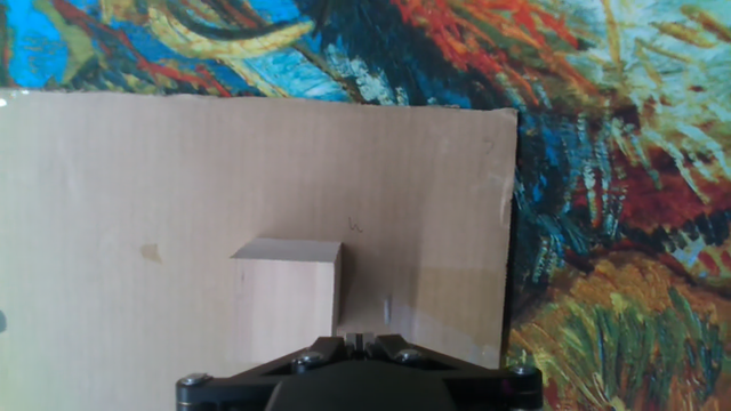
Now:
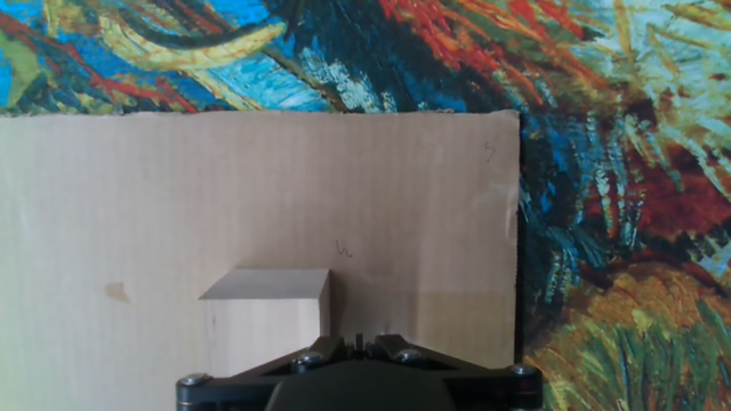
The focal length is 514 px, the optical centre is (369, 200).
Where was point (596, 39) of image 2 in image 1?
[589, 49]
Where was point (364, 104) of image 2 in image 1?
[380, 97]
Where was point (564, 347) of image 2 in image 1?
[548, 323]
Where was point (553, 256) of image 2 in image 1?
[541, 241]
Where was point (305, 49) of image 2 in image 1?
[330, 46]
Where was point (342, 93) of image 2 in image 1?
[360, 86]
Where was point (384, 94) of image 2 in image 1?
[398, 89]
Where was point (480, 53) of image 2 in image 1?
[485, 56]
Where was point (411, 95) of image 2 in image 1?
[422, 91]
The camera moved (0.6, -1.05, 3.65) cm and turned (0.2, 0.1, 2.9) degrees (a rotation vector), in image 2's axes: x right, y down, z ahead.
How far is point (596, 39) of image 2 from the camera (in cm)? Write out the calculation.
Match in image 1: (589, 49)
Lens distortion: small
Corrected for the turn = (589, 49) rotated by (-0.2, -0.1, -2.9) degrees = (580, 40)
Parallax in x = 580 − 596 = -16 px
Pixels from centre = 580 − 369 = 211 px
Depth = (focal length × move right − pixels from centre × move ahead) / parallax = (514 × 0.6 − 211 × 3.65) / (-16) = (308.4 − 770.15) / (-16) = -461.75 / (-16) = 28.9 cm
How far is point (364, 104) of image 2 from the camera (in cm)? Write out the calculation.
Match in image 1: (380, 97)
Lens distortion: small
Corrected for the turn = (380, 97) rotated by (-0.2, -0.1, -2.9) degrees = (374, 98)
Parallax in x = 374 − 364 = 10 px
Pixels from centre = 374 − 369 = 5 px
Depth = (focal length × move right − pixels from centre × move ahead) / parallax = (514 × 0.6 − 5 × 3.65) / 10 = (308.4 − 18.25) / 10 = 290.15 / 10 = 29.0 cm
